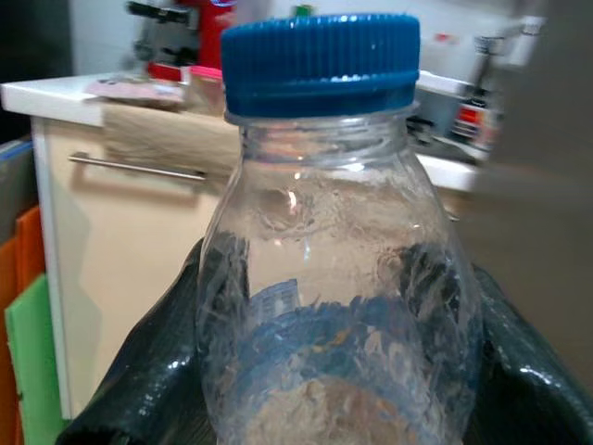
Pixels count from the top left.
Figure out whether the surface at [172, 291] or the surface at [72, 281] is nearer the camera.
Answer: The nearer to the camera, of the surface at [72, 281] and the surface at [172, 291], is the surface at [172, 291].
Figure out whether the surface at [40, 352] or the surface at [187, 182] is nearer the camera.
Answer: The nearer to the camera, of the surface at [187, 182] and the surface at [40, 352], is the surface at [187, 182].
Figure out whether the surface at [29, 241] or the surface at [440, 94] is nearer the camera.
Answer: The nearer to the camera, of the surface at [440, 94] and the surface at [29, 241], is the surface at [29, 241].
